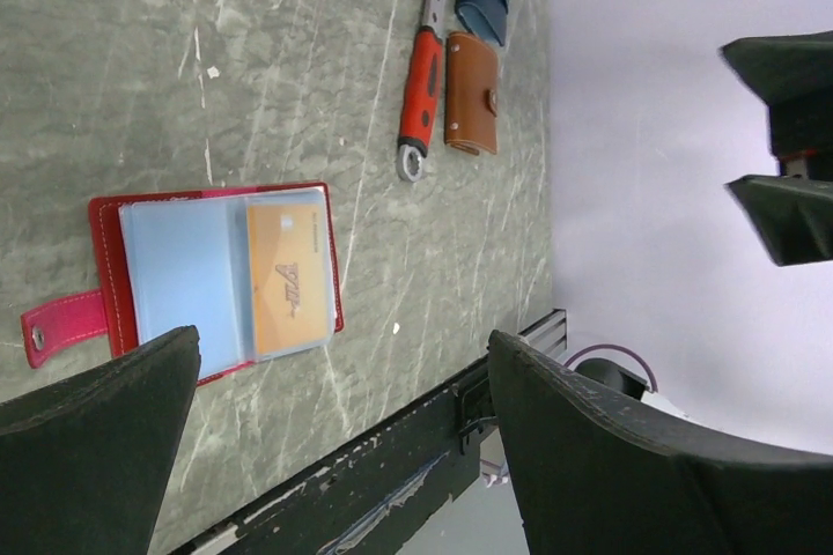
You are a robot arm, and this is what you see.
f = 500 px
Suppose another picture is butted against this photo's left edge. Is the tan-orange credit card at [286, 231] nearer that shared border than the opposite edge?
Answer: yes
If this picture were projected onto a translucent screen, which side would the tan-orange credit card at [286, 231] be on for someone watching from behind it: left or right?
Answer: right
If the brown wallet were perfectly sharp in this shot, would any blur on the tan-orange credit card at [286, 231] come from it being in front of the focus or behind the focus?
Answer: in front of the focus
